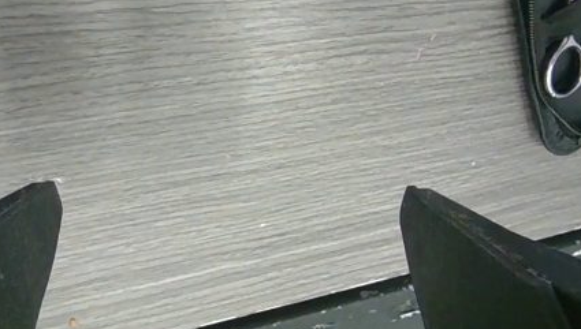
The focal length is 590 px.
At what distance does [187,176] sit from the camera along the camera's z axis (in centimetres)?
23.4

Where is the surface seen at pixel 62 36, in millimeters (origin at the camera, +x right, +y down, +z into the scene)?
(-77, -43, 191)

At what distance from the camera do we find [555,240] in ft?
1.194

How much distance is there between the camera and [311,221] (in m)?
0.273

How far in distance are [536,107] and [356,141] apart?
3.84 inches

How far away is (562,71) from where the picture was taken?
291mm

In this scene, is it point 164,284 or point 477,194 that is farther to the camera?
point 477,194

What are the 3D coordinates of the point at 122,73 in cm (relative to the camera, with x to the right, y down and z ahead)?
(-6.0, -3.3, 20.6)

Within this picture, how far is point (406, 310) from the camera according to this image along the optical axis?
33.0 cm

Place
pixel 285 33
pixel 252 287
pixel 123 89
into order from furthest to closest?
pixel 252 287 > pixel 285 33 > pixel 123 89

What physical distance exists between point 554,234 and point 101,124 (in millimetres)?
272

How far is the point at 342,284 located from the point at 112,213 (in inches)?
4.91

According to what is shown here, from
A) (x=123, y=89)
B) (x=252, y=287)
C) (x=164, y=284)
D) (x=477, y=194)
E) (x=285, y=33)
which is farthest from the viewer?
(x=477, y=194)

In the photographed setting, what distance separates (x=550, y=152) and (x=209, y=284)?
0.196 meters

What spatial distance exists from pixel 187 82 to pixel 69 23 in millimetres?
48

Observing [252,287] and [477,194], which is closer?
[252,287]

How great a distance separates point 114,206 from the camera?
0.740 ft

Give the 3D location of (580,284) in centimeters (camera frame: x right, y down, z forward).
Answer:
(4.0, 1.7, 8.6)

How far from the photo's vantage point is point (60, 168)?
0.686 feet

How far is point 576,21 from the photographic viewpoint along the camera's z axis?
277 millimetres

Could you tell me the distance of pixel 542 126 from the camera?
30.2 centimetres

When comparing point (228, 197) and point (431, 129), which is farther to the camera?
point (431, 129)

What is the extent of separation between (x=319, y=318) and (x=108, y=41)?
0.569ft
